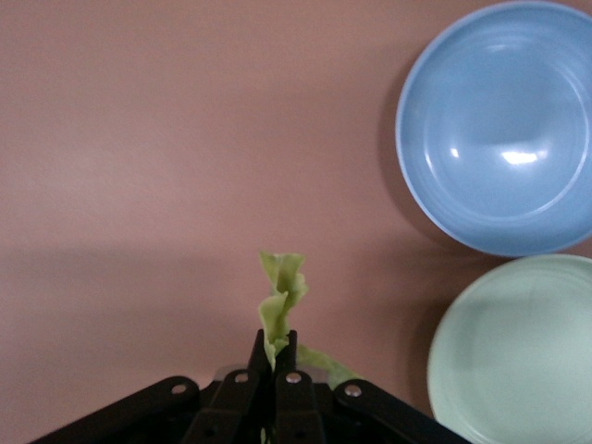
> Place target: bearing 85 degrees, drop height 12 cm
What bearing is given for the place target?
The bearing given for the place target is 85 degrees.
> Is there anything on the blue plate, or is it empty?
The blue plate looks empty.
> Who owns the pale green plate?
The photo can't show who owns the pale green plate.
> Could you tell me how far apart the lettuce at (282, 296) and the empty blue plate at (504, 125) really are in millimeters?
roughly 257 mm
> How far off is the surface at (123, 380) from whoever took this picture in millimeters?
roughly 316 mm
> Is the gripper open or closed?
Closed on something leafy.
